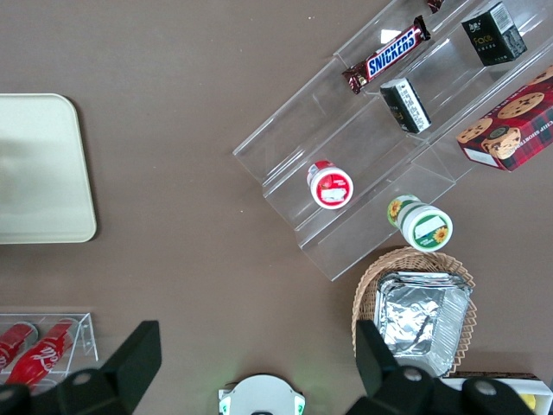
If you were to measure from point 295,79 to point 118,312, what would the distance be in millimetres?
557

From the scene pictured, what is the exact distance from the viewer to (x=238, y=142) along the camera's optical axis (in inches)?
23.16

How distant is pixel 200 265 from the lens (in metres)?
0.656

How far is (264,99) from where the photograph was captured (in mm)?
568

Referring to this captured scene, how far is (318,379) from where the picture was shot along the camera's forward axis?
74.4 cm

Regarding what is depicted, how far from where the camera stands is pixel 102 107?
22.25 inches

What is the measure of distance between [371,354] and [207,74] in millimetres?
530

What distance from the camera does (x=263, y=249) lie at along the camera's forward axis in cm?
65.1

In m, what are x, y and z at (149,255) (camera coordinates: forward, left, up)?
(0.648, 0.250, -0.095)

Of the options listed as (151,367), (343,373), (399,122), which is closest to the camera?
(151,367)

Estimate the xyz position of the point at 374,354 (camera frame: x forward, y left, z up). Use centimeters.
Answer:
(11.5, -3.1, -5.0)

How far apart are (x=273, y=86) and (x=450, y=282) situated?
1.500 ft

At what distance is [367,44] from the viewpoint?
542mm

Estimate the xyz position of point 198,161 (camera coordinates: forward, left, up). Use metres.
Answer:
(0.597, 0.145, 0.076)

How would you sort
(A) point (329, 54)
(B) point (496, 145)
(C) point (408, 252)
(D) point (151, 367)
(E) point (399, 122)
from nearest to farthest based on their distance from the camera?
(D) point (151, 367) < (B) point (496, 145) < (E) point (399, 122) < (A) point (329, 54) < (C) point (408, 252)

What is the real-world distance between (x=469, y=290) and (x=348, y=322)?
0.234 m

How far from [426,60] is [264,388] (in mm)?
683

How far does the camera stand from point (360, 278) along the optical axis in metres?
0.666

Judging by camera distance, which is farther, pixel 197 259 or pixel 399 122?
pixel 197 259

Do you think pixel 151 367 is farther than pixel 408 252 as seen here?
No

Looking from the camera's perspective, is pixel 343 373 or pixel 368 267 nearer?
pixel 368 267

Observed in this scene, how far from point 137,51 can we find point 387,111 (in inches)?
16.30

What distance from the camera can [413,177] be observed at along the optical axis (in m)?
0.530
